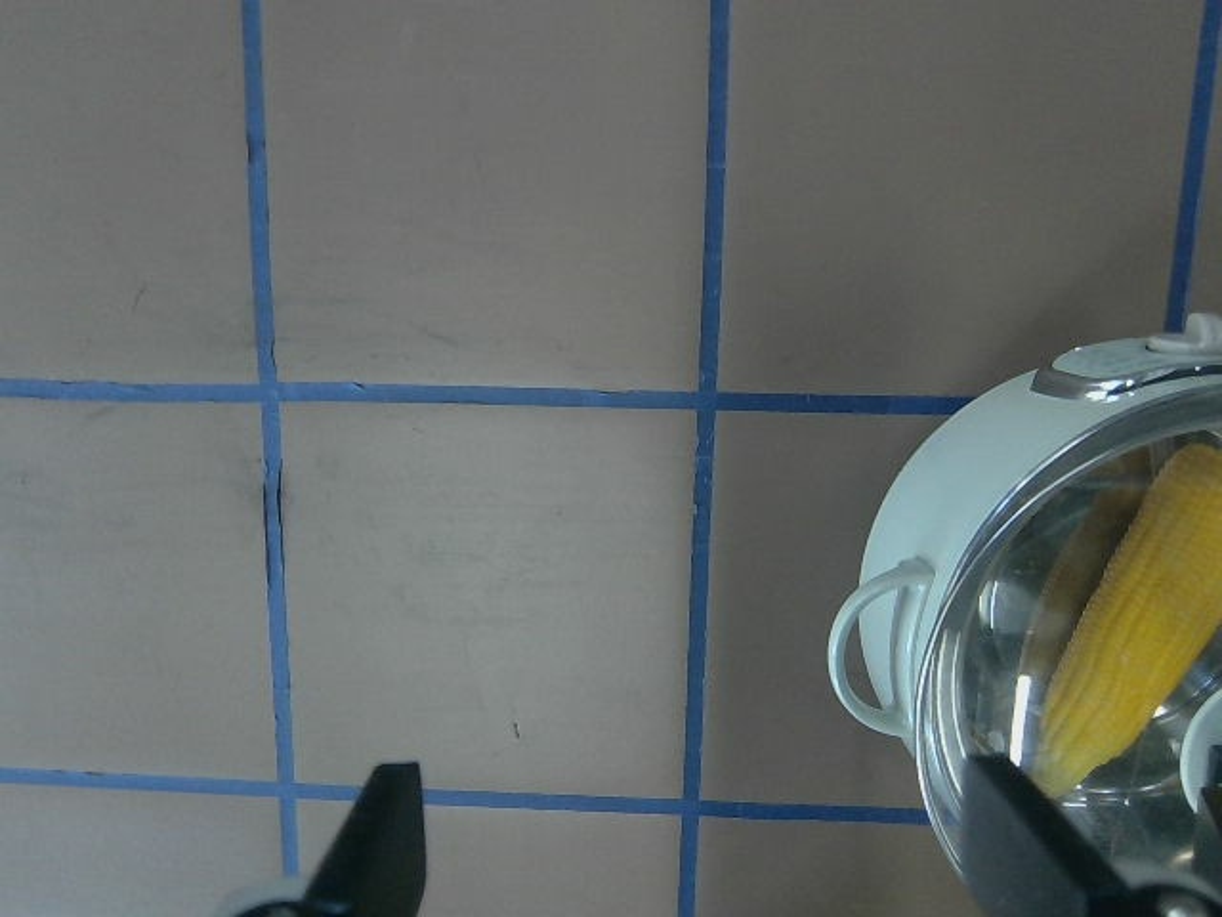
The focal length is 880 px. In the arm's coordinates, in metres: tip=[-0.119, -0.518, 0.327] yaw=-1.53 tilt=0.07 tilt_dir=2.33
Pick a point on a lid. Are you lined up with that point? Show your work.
Lid: at (1072, 663)
Where the gripper would land: (672, 475)
Gap right in the image ≈ 0.187 m
Gap up in the image ≈ -0.079 m
Image right, in the arm's axes = (cos(yaw), sin(yaw)) = (cos(-1.53), sin(-1.53)) = (0.041, -0.999)
Image up, in the arm's axes = (-sin(yaw), cos(yaw)) = (0.999, 0.041)
Move = gap right · image right + gap up · image up = 0.187 · (0.041, -0.999) + (-0.079) · (0.999, 0.041) = (-0.071, -0.190) m
Goal = tip + move = (-0.119, -0.518) + (-0.071, -0.190) = (-0.190, -0.708) m
Distance to move = √((-0.071)² + (-0.190)²) = 0.203 m
Lined up (within 0.02 m)? 0.203 ≥ 0.02, so no
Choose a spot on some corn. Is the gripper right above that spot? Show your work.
Corn: at (1152, 616)
Where the gripper would land: (672, 475)
Gap right in the image ≈ 0.210 m
Gap up in the image ≈ -0.049 m
Image right, in the arm's axes = (cos(yaw), sin(yaw)) = (cos(-1.53), sin(-1.53)) = (0.041, -0.999)
Image up, in the arm's axes = (-sin(yaw), cos(yaw)) = (0.999, 0.041)
Move = gap right · image right + gap up · image up = 0.210 · (0.041, -0.999) + (-0.049) · (0.999, 0.041) = (-0.040, -0.212) m
Goal = tip + move = (-0.119, -0.518) + (-0.040, -0.212) = (-0.159, -0.730) m
Distance to move = √((-0.040)² + (-0.212)²) = 0.216 m
Lined up (within 0.02 m)? 0.216 ≥ 0.02, so no
